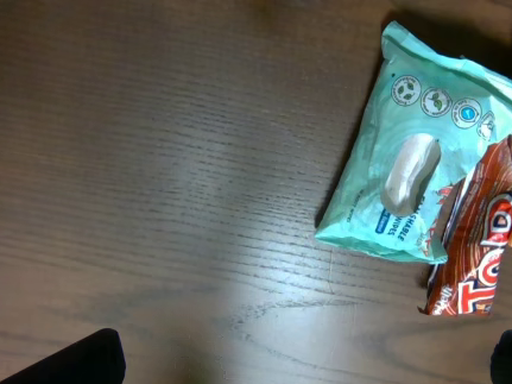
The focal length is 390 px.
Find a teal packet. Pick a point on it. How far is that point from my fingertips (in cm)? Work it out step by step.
Where the fingertips would meet: at (302, 351), depth ≈ 9.5 cm
Teal packet: at (448, 107), depth ≈ 17.9 cm
Ahead = object depth − fingertip depth = 17.9 − 9.5 = 8.4 cm
Right of the fingertips ≈ 6.7 cm
Down from the fingertips ≈ -8.4 cm
Total distance = √(ahead² + right² + down²) = √(8.4² + 6.7² + (-8.4)²) = 13.6 cm
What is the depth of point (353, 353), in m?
0.307
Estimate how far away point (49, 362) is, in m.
0.073
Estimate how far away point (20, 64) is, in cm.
19.9
